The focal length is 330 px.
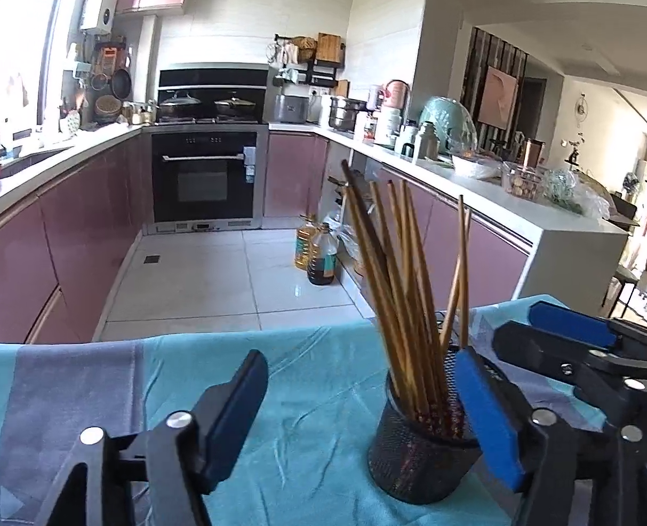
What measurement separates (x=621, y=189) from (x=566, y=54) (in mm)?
3103

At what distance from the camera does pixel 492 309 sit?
43.8cm

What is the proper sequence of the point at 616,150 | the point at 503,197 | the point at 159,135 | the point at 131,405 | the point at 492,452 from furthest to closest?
1. the point at 616,150
2. the point at 159,135
3. the point at 503,197
4. the point at 131,405
5. the point at 492,452

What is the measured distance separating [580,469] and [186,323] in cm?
157.9

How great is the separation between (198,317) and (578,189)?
1.680m

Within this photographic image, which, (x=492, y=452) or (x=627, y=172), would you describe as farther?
(x=627, y=172)

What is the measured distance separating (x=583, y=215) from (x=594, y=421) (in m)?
0.901

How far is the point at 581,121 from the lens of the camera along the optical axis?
3379mm

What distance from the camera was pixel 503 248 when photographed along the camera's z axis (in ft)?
2.308

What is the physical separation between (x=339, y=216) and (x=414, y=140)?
68.8 centimetres

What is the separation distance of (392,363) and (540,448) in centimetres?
14.1

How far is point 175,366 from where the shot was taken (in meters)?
0.290

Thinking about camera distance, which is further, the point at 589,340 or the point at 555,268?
the point at 555,268

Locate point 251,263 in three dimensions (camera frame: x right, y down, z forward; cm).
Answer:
(-44.5, 0.4, 199.5)

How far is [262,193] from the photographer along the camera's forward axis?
2332mm

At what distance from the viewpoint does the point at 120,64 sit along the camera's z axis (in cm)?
186.4

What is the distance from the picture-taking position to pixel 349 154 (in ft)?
5.644

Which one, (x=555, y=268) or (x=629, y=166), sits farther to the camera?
(x=629, y=166)

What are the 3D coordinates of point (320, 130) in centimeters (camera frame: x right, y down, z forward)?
(-3.6, -86.9, 203.9)

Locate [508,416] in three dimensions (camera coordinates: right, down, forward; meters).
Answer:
(0.050, 0.043, 0.073)

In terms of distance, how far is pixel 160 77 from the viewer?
2049 millimetres

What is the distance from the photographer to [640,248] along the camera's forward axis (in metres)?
3.132

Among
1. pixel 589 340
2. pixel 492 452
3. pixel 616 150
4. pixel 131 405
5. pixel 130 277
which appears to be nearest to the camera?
pixel 492 452
